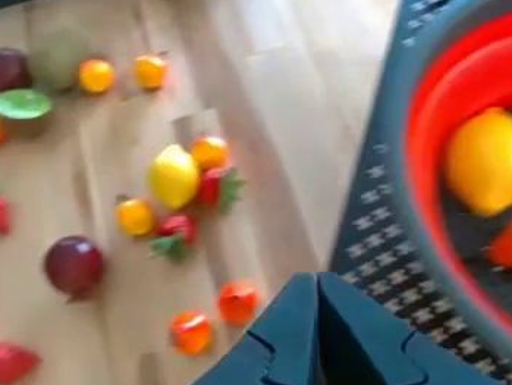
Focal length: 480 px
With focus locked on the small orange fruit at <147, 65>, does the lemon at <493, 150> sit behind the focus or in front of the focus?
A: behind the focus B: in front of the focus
B
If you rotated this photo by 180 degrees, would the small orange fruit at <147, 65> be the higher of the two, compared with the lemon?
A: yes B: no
B
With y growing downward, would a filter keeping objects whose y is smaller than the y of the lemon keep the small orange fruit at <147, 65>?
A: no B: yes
B
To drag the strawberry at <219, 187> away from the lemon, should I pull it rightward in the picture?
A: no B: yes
A
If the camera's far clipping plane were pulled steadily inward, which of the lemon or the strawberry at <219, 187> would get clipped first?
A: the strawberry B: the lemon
A
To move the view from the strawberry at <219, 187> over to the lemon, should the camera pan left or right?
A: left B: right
B
